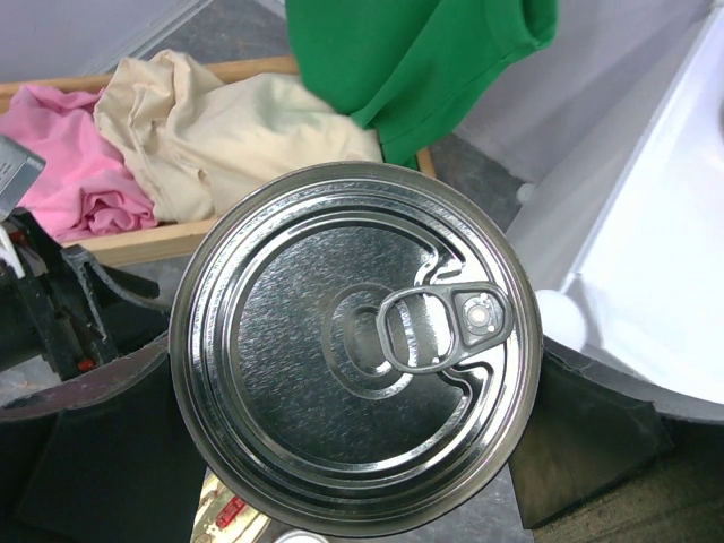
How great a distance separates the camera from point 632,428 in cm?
6.9

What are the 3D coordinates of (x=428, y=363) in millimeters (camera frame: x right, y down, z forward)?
(15, 20, 99)

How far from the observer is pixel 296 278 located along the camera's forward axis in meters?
0.10

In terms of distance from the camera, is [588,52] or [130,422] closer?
[130,422]

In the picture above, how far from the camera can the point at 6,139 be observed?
0.23 metres

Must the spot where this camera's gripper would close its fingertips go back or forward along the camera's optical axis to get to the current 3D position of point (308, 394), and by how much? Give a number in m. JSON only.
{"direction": "back", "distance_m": 0.050}

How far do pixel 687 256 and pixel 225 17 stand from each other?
682 millimetres

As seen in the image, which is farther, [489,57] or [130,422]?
[489,57]

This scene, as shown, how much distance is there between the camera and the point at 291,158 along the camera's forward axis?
1.674 ft

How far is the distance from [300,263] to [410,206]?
0.03 meters

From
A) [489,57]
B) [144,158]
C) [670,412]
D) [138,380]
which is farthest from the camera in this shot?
[144,158]

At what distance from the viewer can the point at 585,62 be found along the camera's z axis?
0.45m

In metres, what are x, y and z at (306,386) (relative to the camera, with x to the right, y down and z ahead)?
(-0.013, 0.026, 0.100)

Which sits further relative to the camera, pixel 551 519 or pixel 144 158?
pixel 144 158

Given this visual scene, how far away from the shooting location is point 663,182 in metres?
0.25

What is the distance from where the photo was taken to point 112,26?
633 mm

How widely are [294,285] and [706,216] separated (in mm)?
263

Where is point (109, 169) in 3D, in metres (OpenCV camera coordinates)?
(-0.281, -0.115, 0.487)

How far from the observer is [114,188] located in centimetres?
47.4

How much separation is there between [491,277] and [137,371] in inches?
3.14

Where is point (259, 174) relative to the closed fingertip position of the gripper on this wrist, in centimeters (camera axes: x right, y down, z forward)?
(-11.7, -13.0, 36.2)

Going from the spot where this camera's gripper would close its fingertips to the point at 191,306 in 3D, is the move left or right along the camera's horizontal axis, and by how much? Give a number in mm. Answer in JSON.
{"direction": "left", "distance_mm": 37}

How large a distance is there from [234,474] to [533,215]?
0.45 meters

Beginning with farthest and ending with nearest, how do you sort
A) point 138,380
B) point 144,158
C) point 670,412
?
1. point 144,158
2. point 138,380
3. point 670,412

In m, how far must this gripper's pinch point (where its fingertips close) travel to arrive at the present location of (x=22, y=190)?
0.22

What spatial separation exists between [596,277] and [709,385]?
0.244ft

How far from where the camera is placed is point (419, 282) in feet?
0.34
